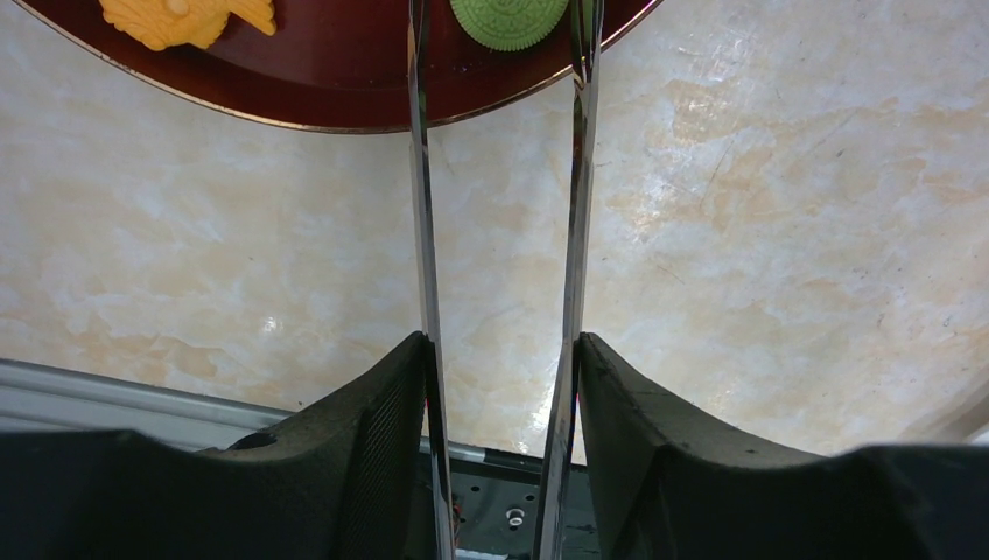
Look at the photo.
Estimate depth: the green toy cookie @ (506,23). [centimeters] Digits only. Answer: 18.3
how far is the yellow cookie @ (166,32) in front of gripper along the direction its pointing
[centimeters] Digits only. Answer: 10.0
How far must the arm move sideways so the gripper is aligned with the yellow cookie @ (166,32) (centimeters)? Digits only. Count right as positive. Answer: -12.0
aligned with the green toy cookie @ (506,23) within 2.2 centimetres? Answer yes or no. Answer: No.
